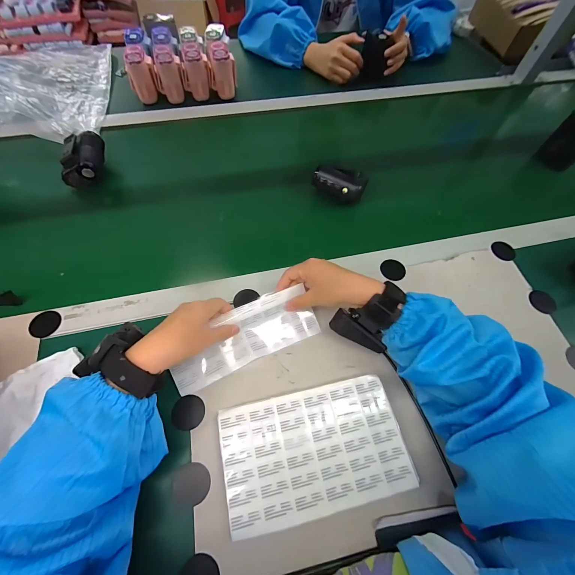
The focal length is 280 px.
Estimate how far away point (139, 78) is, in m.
0.566
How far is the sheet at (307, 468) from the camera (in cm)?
30.8
